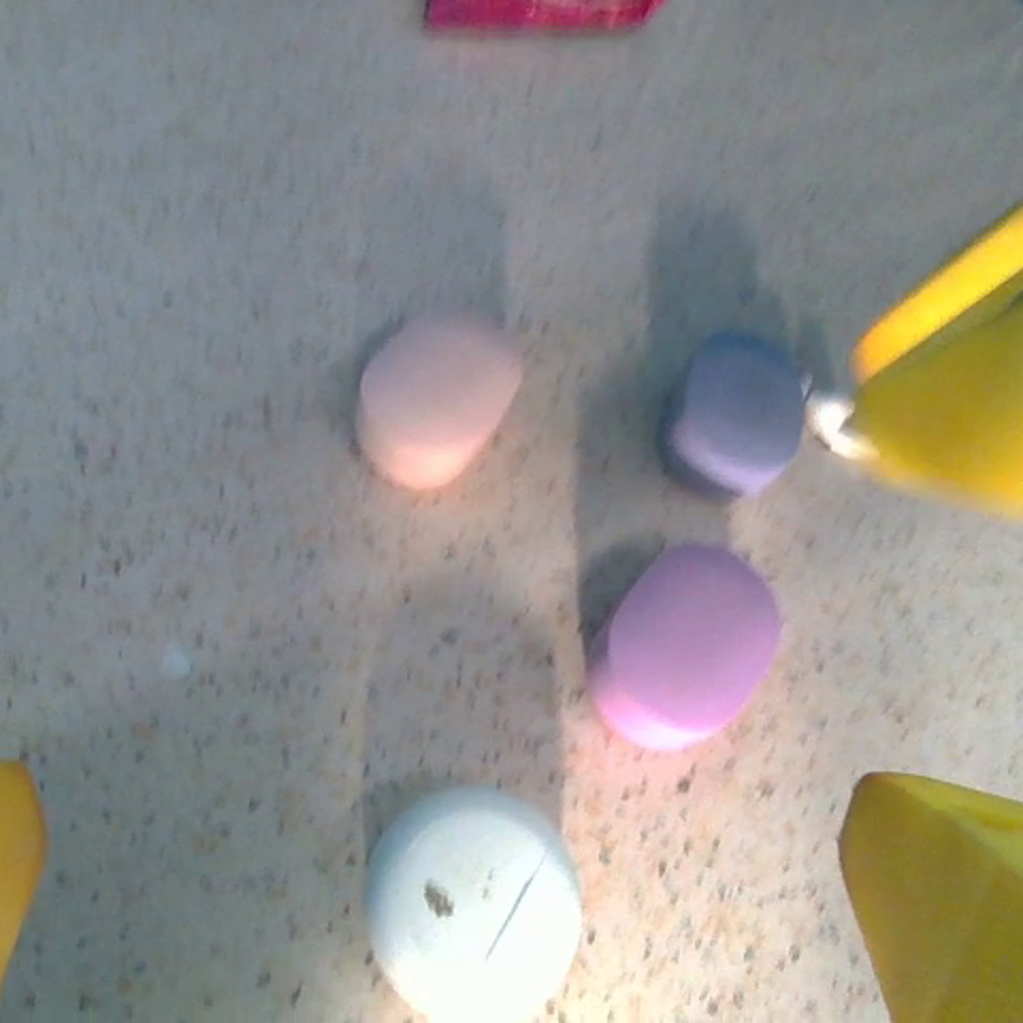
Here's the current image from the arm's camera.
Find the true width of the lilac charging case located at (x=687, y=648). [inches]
1.5 in
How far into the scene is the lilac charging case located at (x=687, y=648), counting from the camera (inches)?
8.4 in
